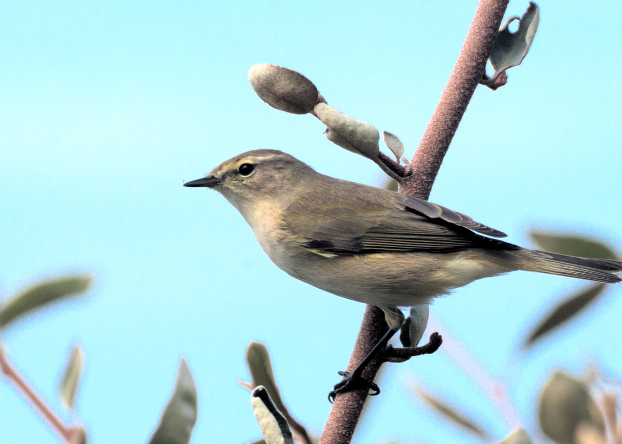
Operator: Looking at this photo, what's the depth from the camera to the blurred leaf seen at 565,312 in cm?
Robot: Roughly 23.4 centimeters from the viewpoint.
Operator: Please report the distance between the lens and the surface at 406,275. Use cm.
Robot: Maybe 29.9 centimeters.
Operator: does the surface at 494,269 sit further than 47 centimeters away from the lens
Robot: No
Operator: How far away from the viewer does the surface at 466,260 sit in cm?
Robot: It's 30.7 centimeters away.
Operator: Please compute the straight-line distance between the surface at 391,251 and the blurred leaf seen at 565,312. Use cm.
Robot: Somewhere around 8.9 centimeters.
